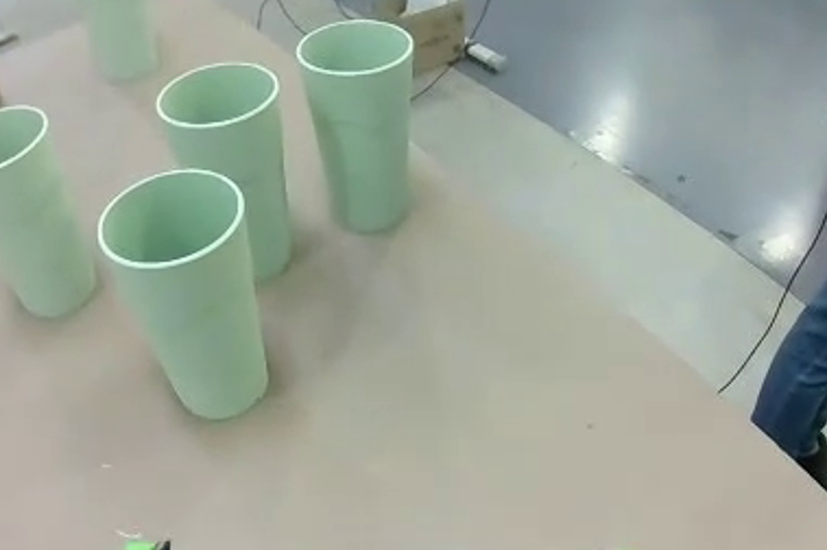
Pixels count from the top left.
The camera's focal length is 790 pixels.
open gripper how much for the mint cup at (171, 236)? Measure in m.
=> About 0.079 m
At what distance from the camera does the mint cup at (171, 236) appear? Measure in m.
=> About 0.505 m
